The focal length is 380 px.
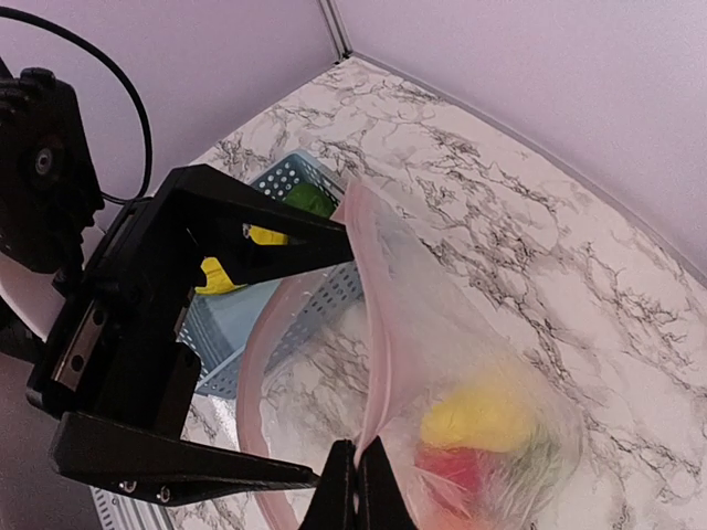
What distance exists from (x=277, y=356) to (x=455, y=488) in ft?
0.811

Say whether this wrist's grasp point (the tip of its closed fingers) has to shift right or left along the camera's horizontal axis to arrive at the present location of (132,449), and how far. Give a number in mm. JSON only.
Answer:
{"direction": "left", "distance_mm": 61}

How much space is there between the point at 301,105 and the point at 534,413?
673 mm

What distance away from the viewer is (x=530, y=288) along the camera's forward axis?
40.2cm

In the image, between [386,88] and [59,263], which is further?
[386,88]

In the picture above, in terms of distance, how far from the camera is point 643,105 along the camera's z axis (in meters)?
0.308

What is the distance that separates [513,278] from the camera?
415 mm

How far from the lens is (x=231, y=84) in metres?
0.753

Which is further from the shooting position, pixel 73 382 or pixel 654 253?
pixel 654 253

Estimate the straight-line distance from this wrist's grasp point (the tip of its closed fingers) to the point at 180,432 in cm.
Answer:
9.2

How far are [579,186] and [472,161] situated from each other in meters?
0.160

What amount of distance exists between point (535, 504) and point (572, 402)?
11.0cm

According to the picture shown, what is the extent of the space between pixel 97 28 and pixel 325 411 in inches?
29.47

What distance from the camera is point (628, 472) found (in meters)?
0.267

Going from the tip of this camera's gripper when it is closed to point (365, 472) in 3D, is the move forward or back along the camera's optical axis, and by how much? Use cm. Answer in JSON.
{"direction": "back", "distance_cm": 1.9}

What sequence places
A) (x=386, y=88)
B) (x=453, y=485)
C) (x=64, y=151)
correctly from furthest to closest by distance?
(x=386, y=88), (x=453, y=485), (x=64, y=151)

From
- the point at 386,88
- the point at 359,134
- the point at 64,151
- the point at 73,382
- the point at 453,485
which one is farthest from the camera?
the point at 386,88

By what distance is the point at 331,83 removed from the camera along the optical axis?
73.7 cm

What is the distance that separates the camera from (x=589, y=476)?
0.921 ft

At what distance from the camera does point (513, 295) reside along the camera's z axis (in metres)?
0.405

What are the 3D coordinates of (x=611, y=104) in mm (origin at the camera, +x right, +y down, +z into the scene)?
(318, -187, 350)

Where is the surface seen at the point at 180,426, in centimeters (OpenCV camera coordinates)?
(-7.2, 7.2, 14.6)

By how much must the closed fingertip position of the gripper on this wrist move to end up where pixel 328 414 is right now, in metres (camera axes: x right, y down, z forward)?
(-0.018, 0.117, 0.305)

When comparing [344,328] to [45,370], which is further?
[344,328]

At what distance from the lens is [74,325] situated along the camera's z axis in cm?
11.5

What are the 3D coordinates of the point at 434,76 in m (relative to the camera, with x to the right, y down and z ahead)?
(0.167, -0.341, 0.635)

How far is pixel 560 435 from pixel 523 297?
0.160 meters
